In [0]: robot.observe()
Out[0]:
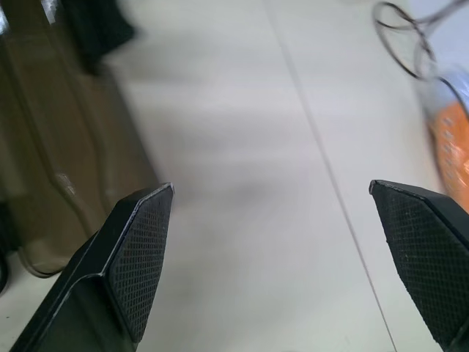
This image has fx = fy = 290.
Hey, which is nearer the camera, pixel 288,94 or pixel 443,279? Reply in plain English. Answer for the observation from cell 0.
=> The nearer to the camera, of pixel 288,94 and pixel 443,279, is pixel 443,279.
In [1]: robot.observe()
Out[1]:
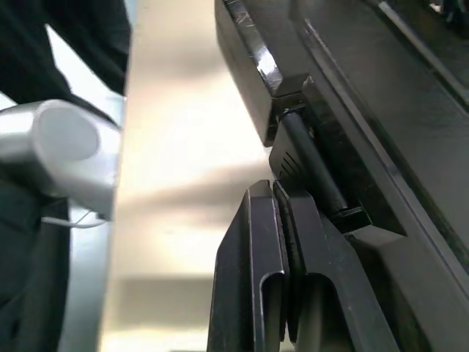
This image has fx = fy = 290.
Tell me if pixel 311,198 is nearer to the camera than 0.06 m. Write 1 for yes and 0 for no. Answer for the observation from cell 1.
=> 0
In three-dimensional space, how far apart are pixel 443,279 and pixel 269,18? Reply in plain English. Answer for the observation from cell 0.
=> The Euclidean distance from pixel 443,279 to pixel 269,18 measures 0.373 m.
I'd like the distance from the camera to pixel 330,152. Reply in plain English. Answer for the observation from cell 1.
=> The camera depth at pixel 330,152 is 0.088 m.
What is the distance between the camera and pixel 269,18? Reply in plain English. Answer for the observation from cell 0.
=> The distance between the lens and pixel 269,18 is 0.365 m.
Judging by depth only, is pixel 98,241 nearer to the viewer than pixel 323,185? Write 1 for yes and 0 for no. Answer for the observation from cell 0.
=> 1
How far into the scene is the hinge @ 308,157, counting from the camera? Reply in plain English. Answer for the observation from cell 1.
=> The estimated depth of the hinge @ 308,157 from the camera is 0.090 m.
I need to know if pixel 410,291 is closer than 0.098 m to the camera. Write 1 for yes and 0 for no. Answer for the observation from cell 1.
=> 1
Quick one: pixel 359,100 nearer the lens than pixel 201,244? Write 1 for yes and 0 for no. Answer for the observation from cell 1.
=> 1
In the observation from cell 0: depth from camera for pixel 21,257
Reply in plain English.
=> The camera depth at pixel 21,257 is 0.158 m.
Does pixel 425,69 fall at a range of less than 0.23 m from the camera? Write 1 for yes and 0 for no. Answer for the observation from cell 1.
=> 1
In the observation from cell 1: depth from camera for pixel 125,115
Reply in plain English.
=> The camera is separated from pixel 125,115 by 0.142 m.
